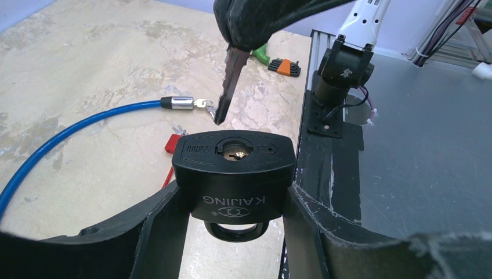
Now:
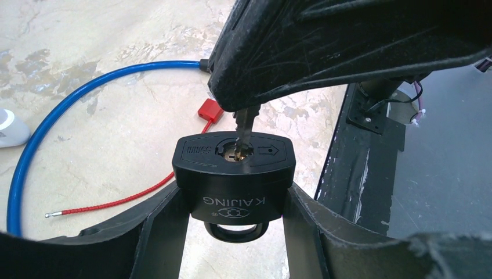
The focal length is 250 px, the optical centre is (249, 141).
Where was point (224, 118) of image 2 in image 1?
hidden
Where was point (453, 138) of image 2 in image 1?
[405, 130]
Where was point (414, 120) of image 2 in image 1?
[368, 120]
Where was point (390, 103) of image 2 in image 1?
[344, 108]
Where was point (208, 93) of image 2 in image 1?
[173, 129]
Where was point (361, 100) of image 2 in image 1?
[317, 110]
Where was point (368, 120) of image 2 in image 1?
[327, 127]
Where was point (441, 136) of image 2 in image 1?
[394, 130]
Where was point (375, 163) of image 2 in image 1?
[340, 166]
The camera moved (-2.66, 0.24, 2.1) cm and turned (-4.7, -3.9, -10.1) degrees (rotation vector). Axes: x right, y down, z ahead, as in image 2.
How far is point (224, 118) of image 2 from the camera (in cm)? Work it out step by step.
Same point in image 1: hidden, so can't triangulate
Estimated depth ~ 42.1 cm
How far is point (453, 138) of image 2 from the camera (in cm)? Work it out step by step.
Same point in image 1: (405, 130)
Lens distortion: small
Without the rotation = (405, 130) rotated by (4.7, 3.9, 10.1) degrees = (431, 139)
Shift in x = 431 - 453 = -22 px
Pixels from centre = 431 - 249 = 182 px
Depth = (focal length * move right - pixels from centre * move ahead) / shift = (250 * (-2.66) - 182 * 2.1) / (-22) = (-665 - 382.2) / (-22) = -1047.2 / (-22) = 47.6 cm
